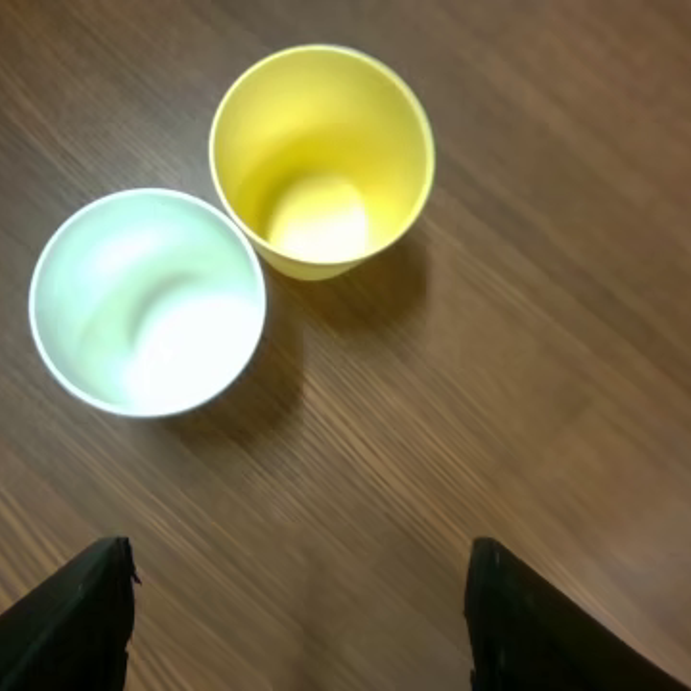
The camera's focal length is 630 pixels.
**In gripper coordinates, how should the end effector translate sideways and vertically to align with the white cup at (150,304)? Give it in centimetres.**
Go 7.1cm to the left and 3.7cm down.

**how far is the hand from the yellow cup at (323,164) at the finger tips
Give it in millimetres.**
About 223mm from the yellow cup at (323,164).

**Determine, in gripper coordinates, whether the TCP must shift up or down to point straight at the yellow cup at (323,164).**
Move up.

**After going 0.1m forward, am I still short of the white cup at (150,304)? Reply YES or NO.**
YES

